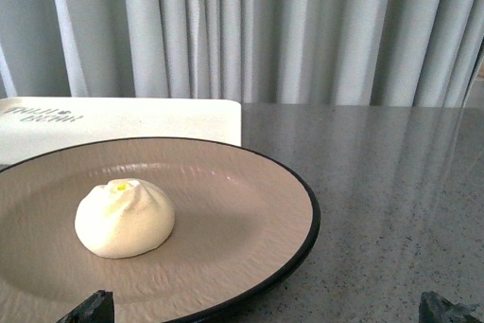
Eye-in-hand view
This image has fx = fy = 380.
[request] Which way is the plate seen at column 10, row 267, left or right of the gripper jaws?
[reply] The answer is left.
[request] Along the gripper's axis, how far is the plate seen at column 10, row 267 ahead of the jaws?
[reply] About 3.7 in, forward only.
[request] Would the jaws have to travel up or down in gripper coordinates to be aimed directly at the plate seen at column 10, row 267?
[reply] Shift down.
